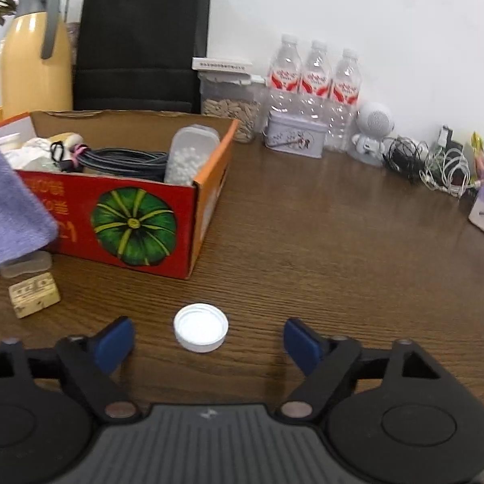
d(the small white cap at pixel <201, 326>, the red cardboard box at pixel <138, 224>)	3 inches
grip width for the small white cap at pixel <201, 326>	1 inch
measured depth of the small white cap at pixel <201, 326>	6 inches
